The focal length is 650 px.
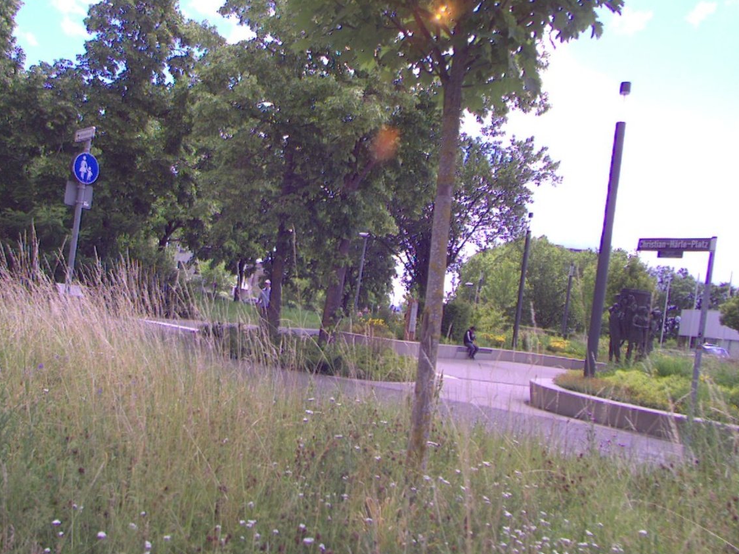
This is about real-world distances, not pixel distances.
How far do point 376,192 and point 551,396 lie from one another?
6862 mm

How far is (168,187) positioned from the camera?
20.6m

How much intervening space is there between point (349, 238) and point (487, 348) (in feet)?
46.9

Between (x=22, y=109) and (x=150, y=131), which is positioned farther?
(x=150, y=131)

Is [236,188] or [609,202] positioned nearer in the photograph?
[236,188]

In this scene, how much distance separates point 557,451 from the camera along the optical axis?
8.11m

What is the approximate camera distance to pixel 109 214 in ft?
63.2

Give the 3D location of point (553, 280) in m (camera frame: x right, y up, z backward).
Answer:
(20.66, -0.42, -76.76)

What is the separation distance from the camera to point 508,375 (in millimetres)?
21992

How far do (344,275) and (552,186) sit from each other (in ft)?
53.8

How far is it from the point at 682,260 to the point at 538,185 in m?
19.2

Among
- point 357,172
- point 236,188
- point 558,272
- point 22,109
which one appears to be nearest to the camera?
point 236,188

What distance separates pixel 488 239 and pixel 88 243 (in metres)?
18.8

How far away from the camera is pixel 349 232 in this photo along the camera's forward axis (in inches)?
566

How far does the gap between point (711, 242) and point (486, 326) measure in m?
24.1

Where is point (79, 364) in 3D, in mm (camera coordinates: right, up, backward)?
(-2180, -635, -4659)

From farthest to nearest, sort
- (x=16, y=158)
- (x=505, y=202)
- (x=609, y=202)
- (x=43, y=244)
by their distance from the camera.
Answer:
(x=505, y=202) → (x=43, y=244) → (x=16, y=158) → (x=609, y=202)

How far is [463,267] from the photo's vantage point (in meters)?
34.6

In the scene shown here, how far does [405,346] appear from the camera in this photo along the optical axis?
22.8 metres

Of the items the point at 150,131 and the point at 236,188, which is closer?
the point at 236,188

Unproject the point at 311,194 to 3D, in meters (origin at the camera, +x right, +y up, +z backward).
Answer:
(-1.45, 1.93, -15.77)

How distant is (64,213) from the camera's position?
17106 millimetres

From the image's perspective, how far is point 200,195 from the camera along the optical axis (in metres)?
21.1
